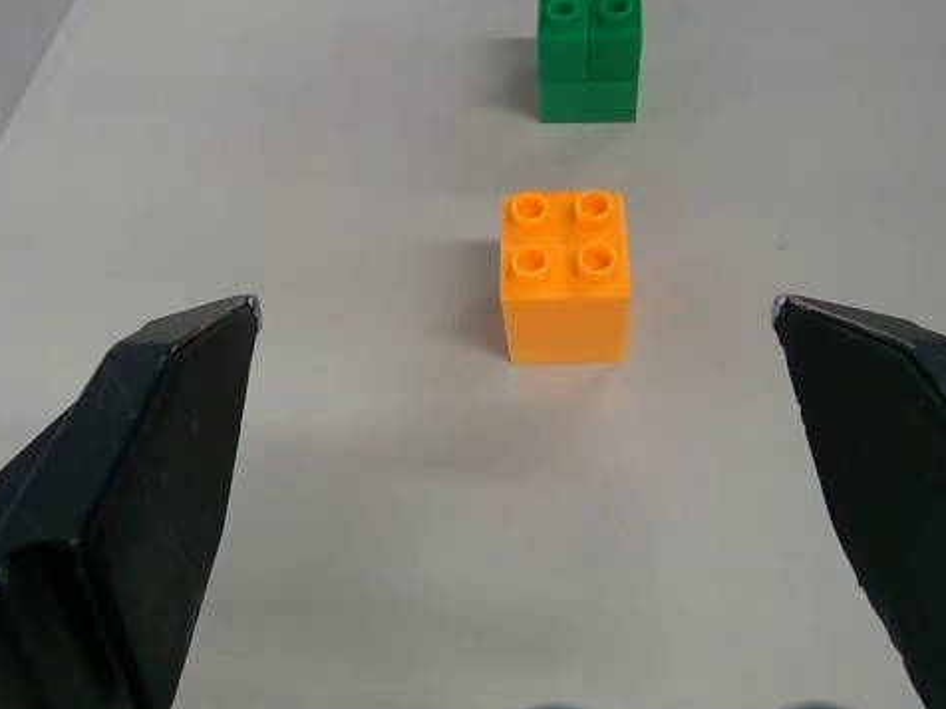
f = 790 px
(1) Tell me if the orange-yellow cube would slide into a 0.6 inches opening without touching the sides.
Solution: No.
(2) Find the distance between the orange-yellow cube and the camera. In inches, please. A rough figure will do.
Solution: The camera sees the orange-yellow cube at a depth of 8 inches.
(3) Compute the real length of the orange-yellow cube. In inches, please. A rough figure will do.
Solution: The longest side of the orange-yellow cube is approximately 2 inches.
